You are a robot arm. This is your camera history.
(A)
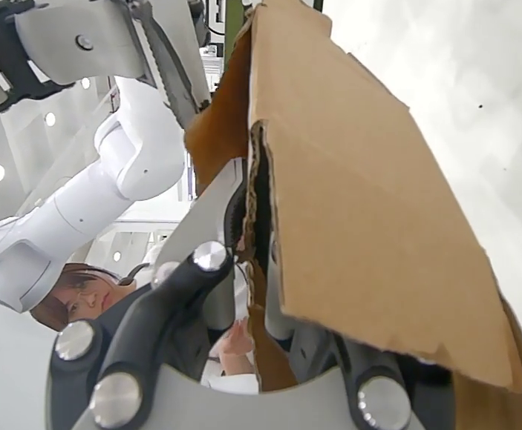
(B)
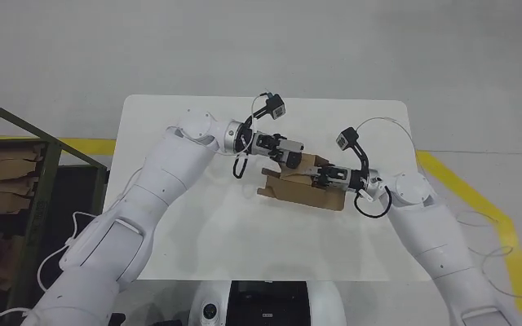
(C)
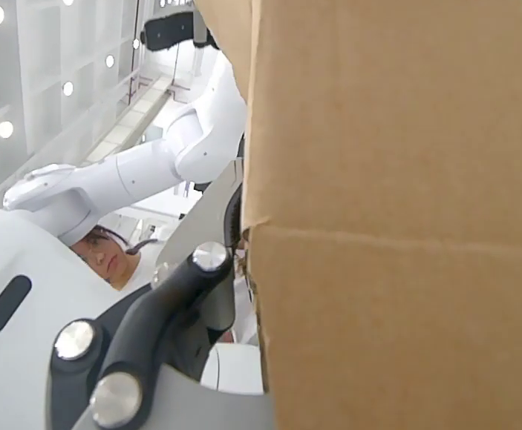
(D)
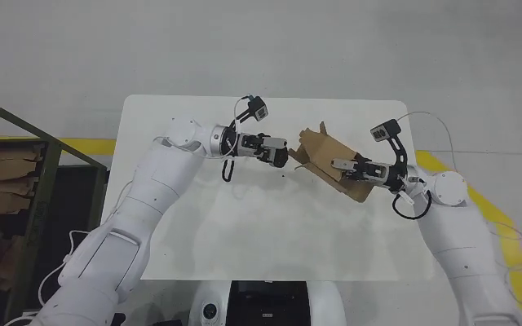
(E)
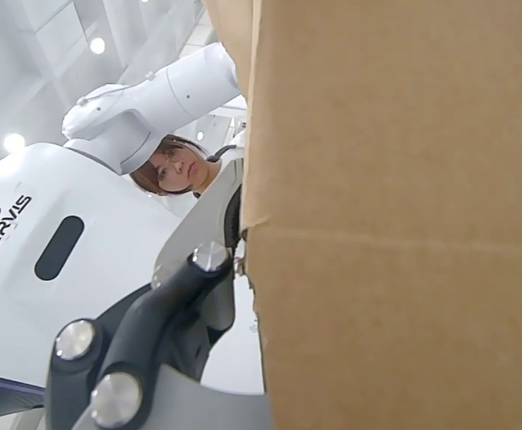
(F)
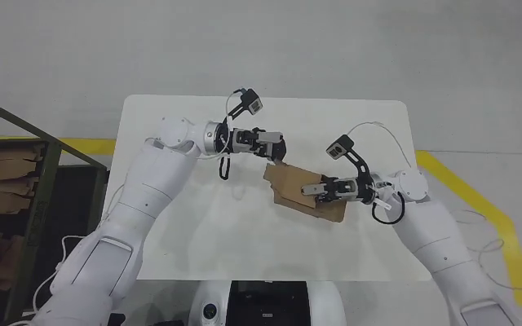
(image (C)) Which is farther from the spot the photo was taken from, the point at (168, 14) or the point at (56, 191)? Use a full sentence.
Of the point at (168, 14) and the point at (56, 191), the one farther from the camera is the point at (56, 191).
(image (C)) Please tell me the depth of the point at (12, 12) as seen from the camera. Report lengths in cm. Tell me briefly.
Measured from the camera, the point at (12, 12) is 410.1cm away.
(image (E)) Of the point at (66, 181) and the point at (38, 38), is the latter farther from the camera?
Yep.
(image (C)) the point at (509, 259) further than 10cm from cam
Nope.
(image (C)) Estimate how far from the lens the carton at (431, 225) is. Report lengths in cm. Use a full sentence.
Along the camera's viewing axis, the carton at (431, 225) is 6.1cm out.
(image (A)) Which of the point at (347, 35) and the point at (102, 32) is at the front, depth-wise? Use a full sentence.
Of the point at (347, 35) and the point at (102, 32), the shallower in depth is the point at (102, 32).
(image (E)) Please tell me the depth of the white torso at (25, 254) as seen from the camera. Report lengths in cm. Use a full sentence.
The white torso at (25, 254) appears at a camera distance of 34.0cm.
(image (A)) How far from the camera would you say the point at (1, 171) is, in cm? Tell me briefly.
The camera is separated from the point at (1, 171) by 481.4cm.
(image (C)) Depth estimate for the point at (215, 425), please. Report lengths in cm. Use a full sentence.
The camera sees the point at (215, 425) at a depth of 5.9cm.
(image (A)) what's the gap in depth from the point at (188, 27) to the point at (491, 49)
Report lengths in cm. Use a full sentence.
The depth gap between the point at (188, 27) and the farther point at (491, 49) is 7.2cm.
